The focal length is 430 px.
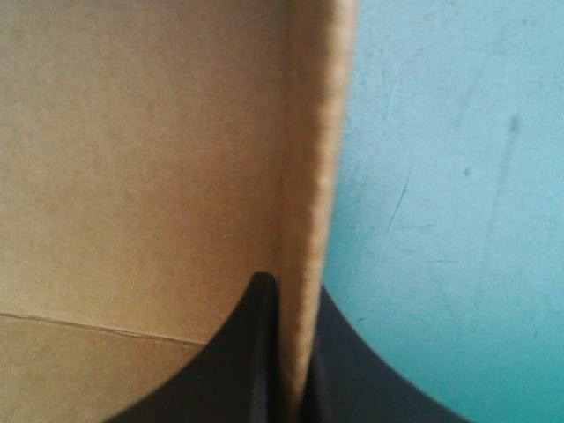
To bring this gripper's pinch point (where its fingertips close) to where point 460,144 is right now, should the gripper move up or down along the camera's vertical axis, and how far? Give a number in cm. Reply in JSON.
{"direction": "up", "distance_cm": 5.9}

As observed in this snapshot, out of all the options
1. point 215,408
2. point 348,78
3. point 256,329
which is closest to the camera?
point 215,408

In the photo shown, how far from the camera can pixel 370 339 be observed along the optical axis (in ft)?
0.875

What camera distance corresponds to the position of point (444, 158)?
25.9 centimetres

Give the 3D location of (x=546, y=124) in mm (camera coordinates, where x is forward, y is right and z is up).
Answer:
(256, 155, 39)

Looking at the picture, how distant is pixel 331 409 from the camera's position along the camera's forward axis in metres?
0.063

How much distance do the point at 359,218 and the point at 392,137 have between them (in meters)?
0.052

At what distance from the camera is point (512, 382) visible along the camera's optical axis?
26.5 cm

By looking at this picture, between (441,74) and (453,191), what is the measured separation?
0.069 meters

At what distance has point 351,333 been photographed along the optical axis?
0.284 feet

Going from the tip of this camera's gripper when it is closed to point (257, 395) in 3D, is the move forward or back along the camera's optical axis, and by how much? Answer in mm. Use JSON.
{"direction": "back", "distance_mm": 54}

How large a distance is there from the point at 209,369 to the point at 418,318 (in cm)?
21.8

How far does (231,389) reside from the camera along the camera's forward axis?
0.068 meters

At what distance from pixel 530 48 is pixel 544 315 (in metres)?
0.157

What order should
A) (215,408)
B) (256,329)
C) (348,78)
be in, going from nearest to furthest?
(215,408) < (256,329) < (348,78)

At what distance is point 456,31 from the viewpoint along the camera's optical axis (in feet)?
0.839

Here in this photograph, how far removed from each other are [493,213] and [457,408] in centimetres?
12.0

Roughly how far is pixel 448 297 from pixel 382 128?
0.109 m

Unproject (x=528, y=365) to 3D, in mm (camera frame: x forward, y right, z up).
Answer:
(264, 149, -105)

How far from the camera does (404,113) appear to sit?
25.9cm

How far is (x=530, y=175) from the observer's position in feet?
0.845

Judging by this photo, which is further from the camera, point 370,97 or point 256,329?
point 370,97

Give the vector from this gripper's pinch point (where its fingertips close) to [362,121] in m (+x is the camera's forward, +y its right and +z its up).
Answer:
(0.138, 0.047, 0.074)

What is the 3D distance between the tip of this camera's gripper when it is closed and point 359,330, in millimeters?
161

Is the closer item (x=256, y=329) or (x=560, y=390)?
(x=256, y=329)

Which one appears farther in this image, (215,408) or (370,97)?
(370,97)

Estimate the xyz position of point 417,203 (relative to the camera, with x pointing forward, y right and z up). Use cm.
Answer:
(26.1, 8.2, -0.7)
